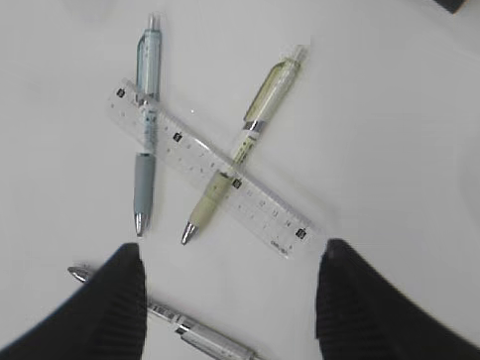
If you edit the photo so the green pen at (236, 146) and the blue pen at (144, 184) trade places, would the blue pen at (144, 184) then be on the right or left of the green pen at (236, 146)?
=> right
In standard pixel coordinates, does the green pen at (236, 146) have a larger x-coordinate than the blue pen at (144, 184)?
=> yes
